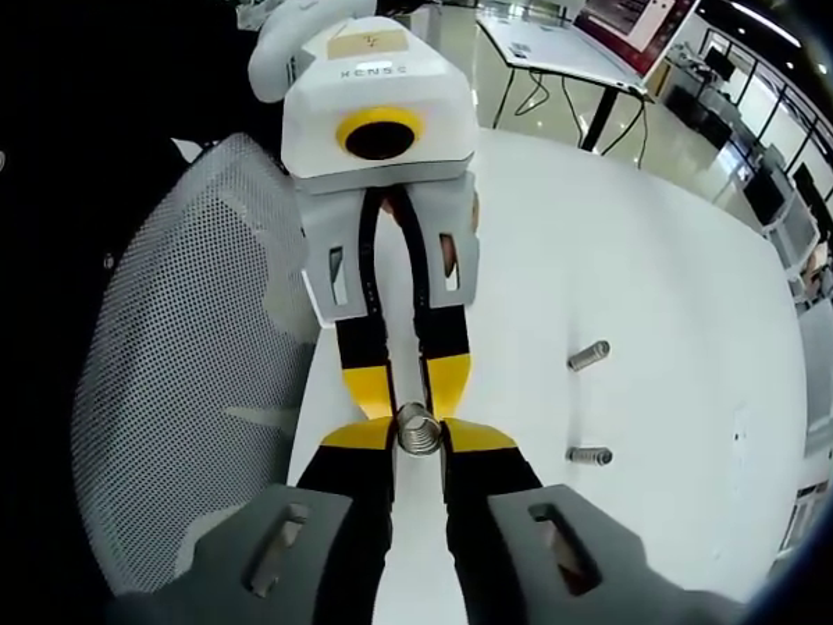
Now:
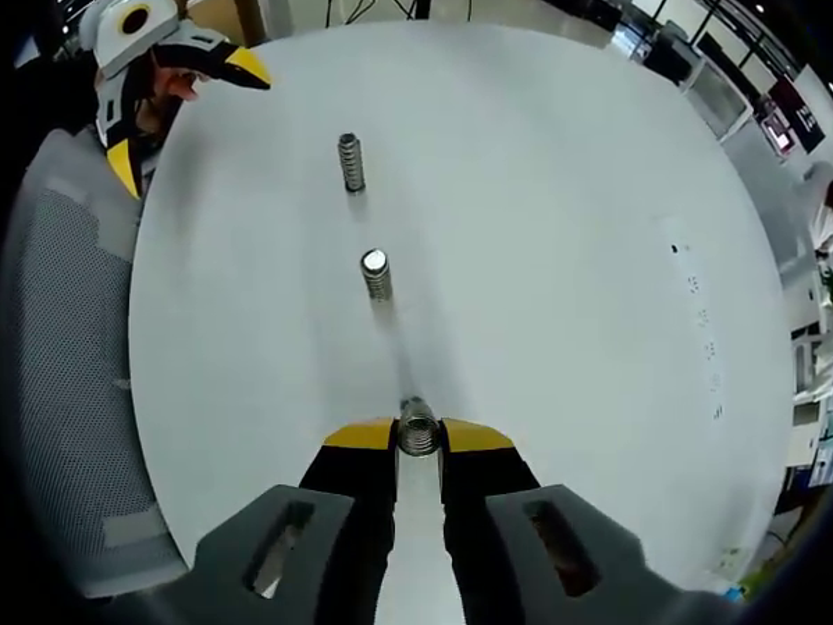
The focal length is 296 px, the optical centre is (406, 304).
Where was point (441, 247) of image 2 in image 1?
[613, 436]
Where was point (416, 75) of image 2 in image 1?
[615, 244]
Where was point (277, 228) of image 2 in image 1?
[507, 387]
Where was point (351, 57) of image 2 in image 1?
[561, 193]
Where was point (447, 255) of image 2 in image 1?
[614, 443]
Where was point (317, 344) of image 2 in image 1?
hidden
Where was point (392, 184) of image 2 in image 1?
[595, 373]
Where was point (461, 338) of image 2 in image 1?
[604, 503]
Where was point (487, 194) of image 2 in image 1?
[647, 394]
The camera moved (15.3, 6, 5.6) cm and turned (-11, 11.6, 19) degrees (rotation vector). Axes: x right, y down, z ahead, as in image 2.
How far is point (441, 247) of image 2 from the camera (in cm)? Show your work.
In image 1: (613, 436)
Lens distortion: too large to triangulate
Depth by eye ~ 21.5 cm
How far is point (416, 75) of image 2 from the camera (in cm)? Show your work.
In image 1: (615, 244)
Lens distortion: too large to triangulate
Depth by eye ~ 28.7 cm
